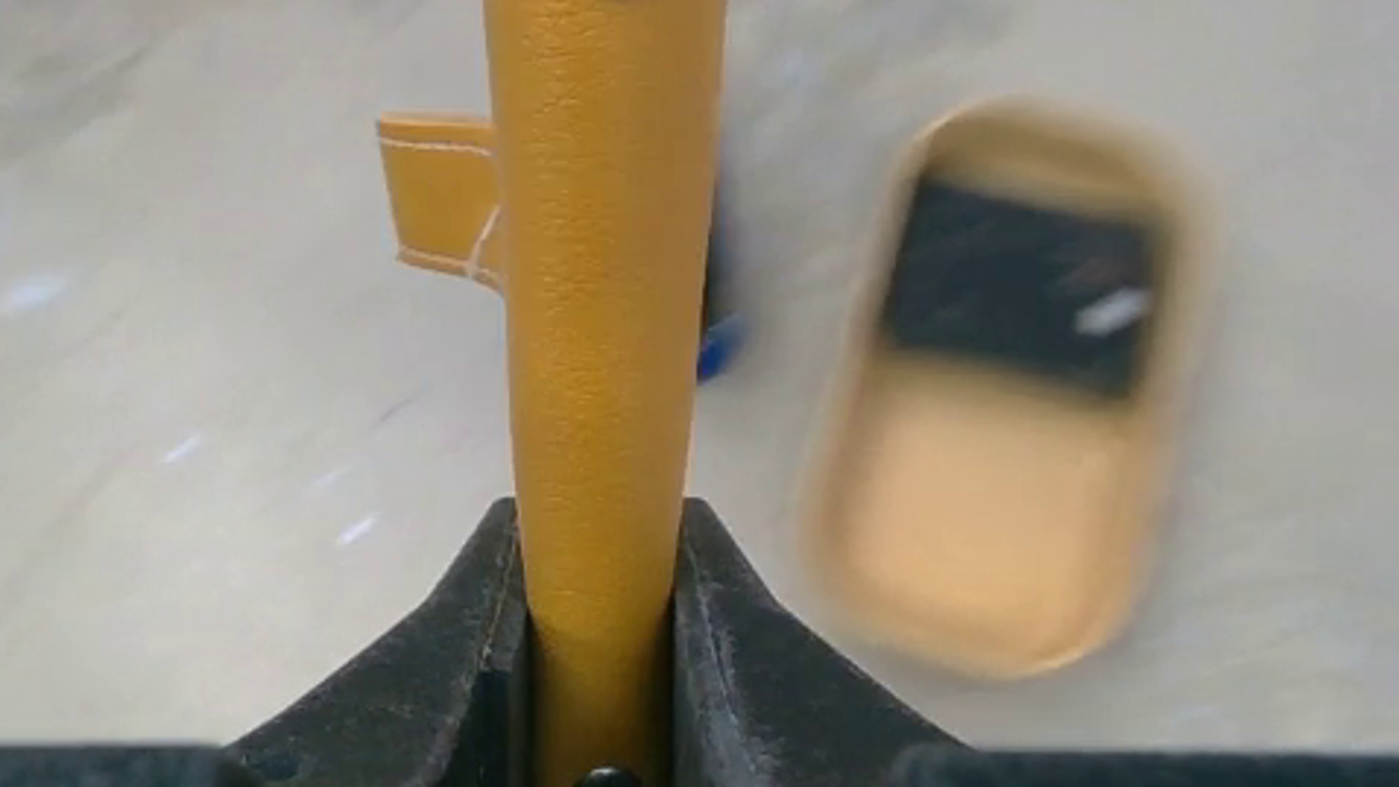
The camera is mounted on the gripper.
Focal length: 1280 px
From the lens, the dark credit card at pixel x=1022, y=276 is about 42.7 cm away.
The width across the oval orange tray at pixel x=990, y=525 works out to 10.6 cm.
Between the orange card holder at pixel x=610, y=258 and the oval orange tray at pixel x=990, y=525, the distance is 35.4 cm.
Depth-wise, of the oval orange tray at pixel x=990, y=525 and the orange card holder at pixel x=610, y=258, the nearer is the orange card holder.
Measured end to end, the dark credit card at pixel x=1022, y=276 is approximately 8.7 cm.
